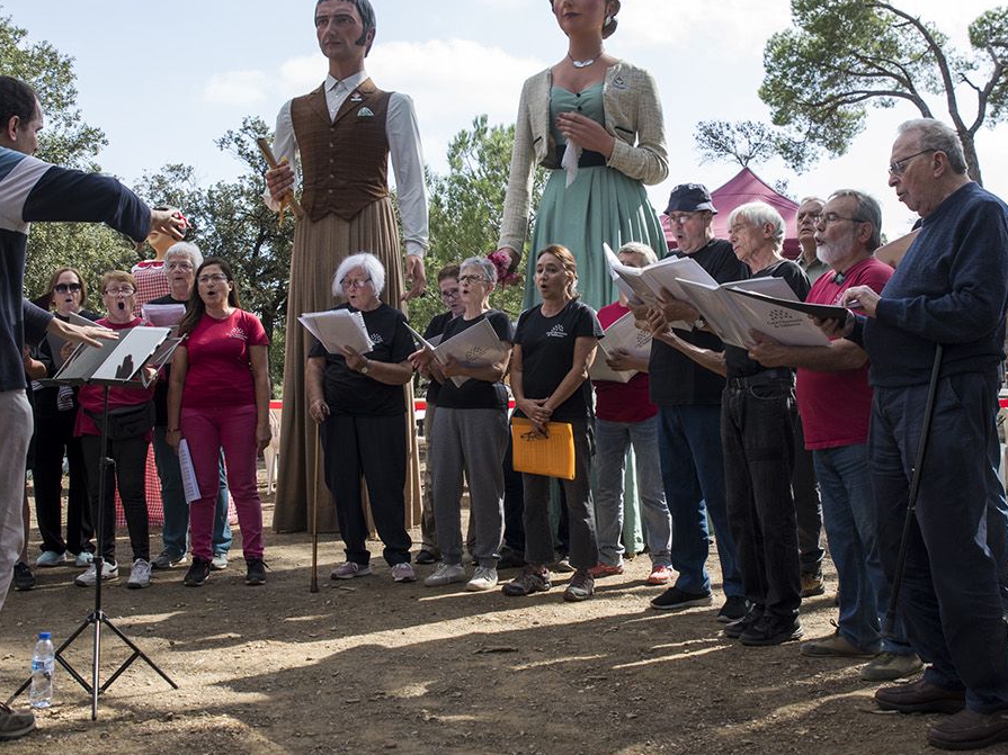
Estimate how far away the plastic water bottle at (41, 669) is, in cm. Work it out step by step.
Edges: (44, 631), (39, 709)
Real span ≈ 28.5 cm
Span in the image = √((44 - 39)² + (709 - 631)²) = 78 px
Focal length ≈ 1240 px
Depth = focal length · real span / span in the image = 1240 · 28.5 / 78 = 453.1 cm
